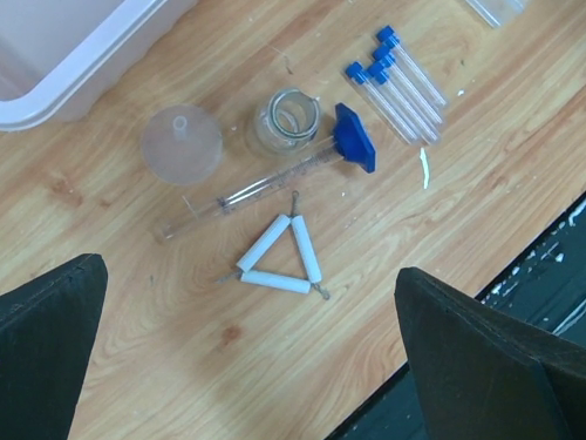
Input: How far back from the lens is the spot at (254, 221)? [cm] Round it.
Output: 40 cm
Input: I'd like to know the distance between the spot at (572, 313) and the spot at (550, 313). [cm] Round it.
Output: 2 cm
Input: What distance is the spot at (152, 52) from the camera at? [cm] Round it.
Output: 38 cm
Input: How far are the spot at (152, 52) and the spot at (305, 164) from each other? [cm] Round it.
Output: 15 cm
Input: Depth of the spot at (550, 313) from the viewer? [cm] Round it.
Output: 45 cm
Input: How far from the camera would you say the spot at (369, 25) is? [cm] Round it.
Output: 42 cm
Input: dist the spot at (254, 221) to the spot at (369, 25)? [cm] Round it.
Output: 19 cm
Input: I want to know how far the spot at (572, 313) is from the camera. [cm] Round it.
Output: 46 cm
